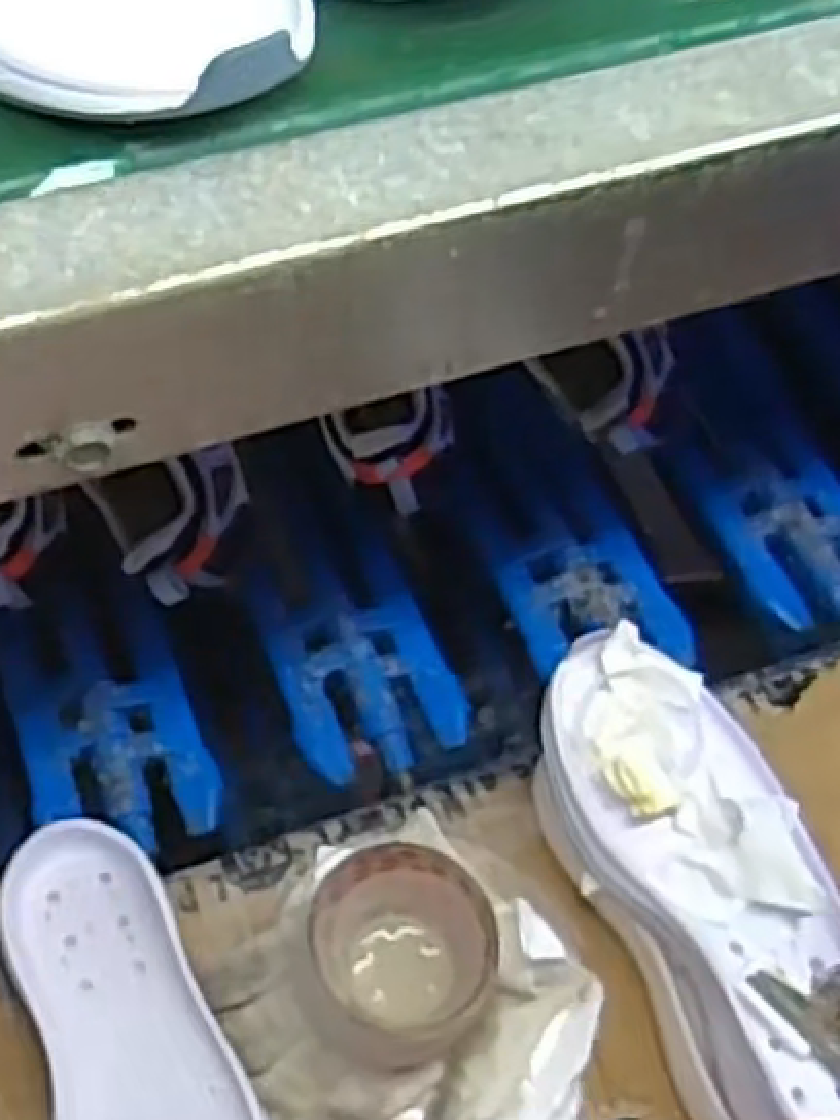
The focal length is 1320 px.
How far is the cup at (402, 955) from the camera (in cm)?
58.1
